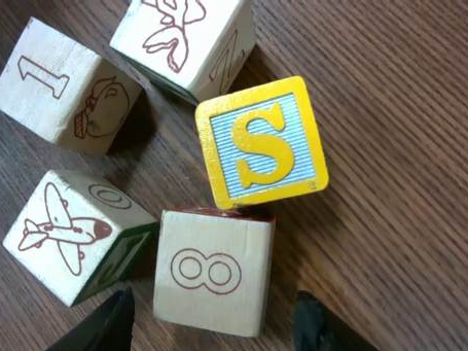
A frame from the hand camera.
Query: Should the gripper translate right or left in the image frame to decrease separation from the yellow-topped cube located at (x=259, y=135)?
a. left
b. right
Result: b. right
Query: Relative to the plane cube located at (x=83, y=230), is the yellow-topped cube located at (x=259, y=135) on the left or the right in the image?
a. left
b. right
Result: b. right
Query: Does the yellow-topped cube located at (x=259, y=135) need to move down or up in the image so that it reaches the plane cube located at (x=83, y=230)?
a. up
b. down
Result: b. down
